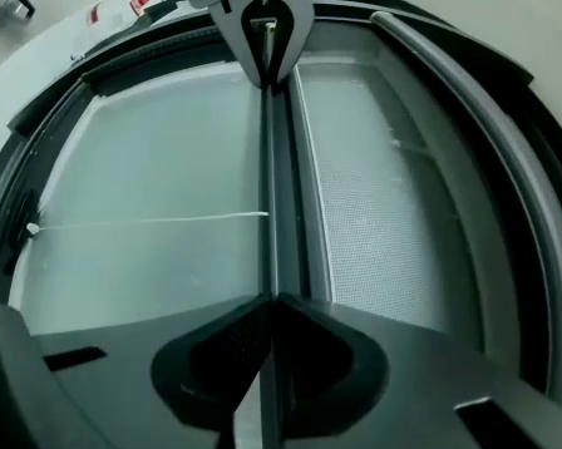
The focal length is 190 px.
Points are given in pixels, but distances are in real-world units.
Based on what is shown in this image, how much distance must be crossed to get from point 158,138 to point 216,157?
0.414ft

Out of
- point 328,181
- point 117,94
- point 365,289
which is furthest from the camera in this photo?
point 117,94

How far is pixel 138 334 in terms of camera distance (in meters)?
0.163

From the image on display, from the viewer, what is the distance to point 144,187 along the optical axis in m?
0.224

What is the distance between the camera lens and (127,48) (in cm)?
26.3

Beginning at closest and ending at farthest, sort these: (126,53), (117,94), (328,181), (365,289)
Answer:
(365,289) → (328,181) → (126,53) → (117,94)

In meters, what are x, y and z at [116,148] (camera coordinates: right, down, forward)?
(-0.299, -0.129, 0.256)

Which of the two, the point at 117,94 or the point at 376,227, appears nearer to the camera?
the point at 376,227

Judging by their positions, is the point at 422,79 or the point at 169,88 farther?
the point at 169,88

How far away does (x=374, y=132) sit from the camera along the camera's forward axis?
0.238 m

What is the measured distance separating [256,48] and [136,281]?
0.287 m

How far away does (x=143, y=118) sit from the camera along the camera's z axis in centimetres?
28.1

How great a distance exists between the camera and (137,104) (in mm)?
305

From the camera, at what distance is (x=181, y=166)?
231 millimetres

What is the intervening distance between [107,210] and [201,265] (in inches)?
7.32

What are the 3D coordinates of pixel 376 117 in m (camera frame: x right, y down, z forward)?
(0.152, -0.164, 0.249)

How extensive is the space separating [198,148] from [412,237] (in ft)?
0.965

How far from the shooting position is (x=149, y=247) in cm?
19.1

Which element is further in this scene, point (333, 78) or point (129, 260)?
point (333, 78)

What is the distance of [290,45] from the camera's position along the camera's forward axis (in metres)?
0.142

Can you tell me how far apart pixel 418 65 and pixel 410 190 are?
17.9cm

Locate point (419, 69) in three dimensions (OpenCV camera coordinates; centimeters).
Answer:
(19.4, -20.5, 17.4)

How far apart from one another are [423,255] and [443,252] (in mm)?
28
